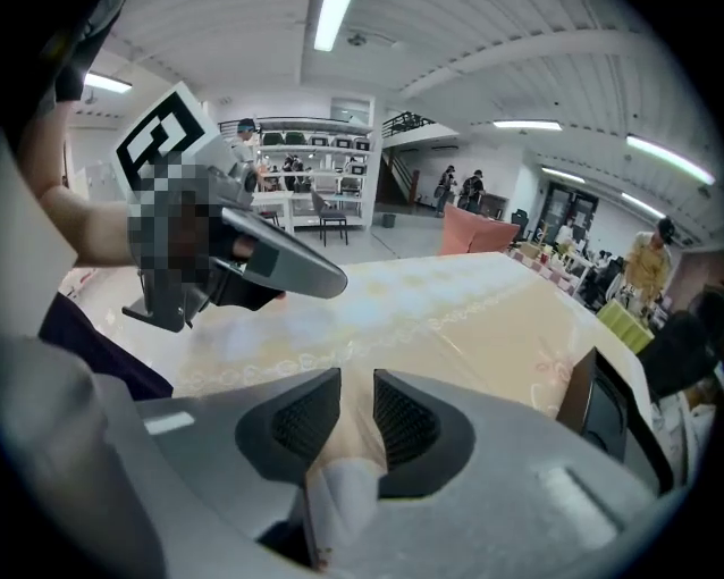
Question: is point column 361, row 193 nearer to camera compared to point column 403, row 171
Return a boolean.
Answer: true

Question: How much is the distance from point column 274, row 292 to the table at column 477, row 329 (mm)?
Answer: 238

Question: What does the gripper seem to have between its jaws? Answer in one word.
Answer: Cloth

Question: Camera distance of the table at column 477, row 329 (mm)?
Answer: 195

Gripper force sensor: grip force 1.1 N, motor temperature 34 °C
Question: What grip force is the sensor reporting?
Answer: The sensor is reporting a grip force of 1.1 N.

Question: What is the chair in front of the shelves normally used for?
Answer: Sitting on

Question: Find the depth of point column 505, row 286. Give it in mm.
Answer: 305

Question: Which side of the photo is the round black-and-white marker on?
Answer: The black-and-white marker is on the left, but it is square, not round.

